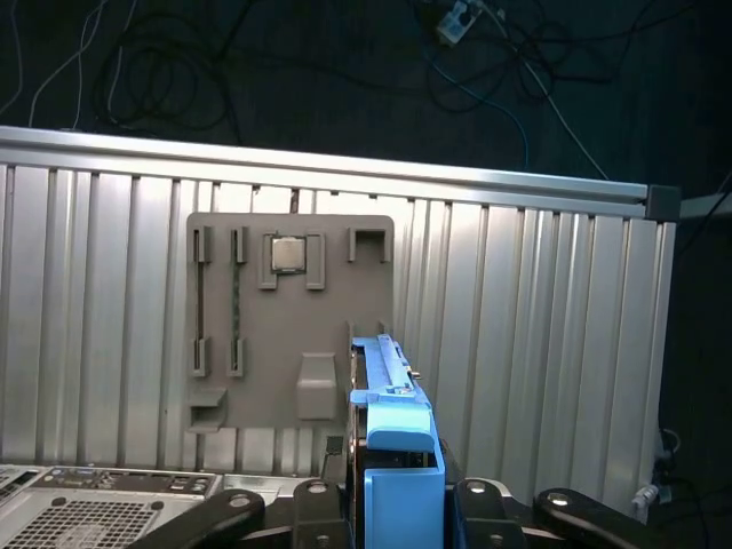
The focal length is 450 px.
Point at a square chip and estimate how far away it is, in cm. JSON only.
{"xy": [287, 253], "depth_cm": 44.6}
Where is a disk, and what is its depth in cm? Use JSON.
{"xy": [395, 424], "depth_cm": 11.4}
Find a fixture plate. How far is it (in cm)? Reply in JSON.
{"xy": [292, 321], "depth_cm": 45.7}
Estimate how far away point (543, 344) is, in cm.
48.6
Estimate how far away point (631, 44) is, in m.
1.325
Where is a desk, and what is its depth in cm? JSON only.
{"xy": [538, 344], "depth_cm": 48.5}
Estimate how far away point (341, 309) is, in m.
0.460
